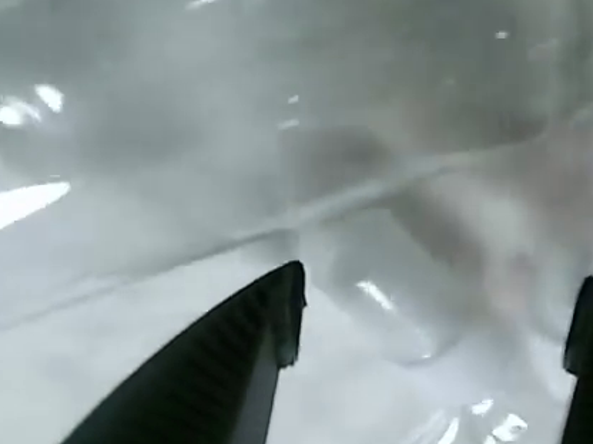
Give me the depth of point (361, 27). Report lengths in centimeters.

12.1

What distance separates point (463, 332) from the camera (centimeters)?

15.9

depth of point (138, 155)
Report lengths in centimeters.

13.0

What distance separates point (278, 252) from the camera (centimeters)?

14.4

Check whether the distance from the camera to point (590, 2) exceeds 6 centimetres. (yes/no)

yes

